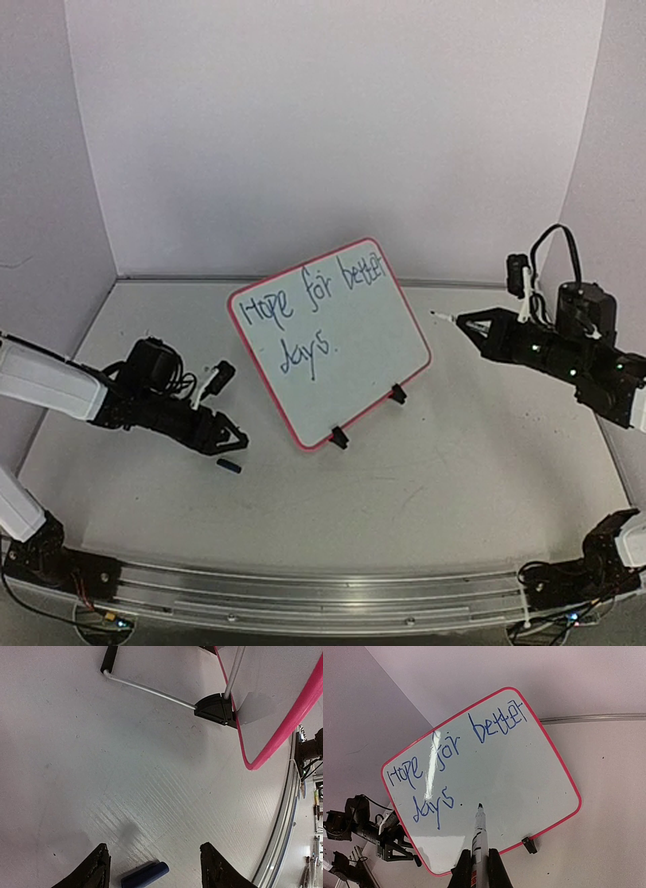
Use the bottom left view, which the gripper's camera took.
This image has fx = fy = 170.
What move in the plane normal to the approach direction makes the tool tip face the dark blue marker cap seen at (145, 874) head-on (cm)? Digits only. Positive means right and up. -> (-1.0, -4.5)
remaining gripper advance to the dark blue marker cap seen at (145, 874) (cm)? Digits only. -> 0.7
